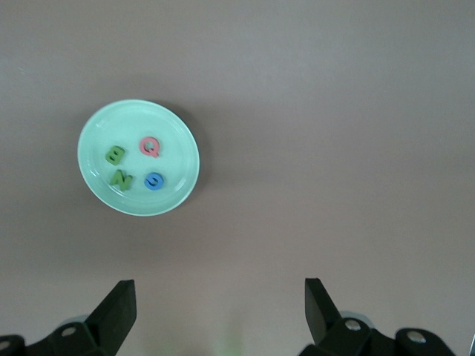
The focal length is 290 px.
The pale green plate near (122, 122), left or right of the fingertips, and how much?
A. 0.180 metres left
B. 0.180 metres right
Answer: A
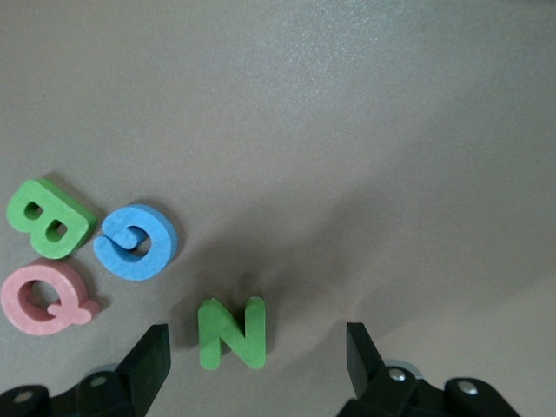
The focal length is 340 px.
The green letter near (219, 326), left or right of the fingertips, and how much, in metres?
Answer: 0.016 metres left
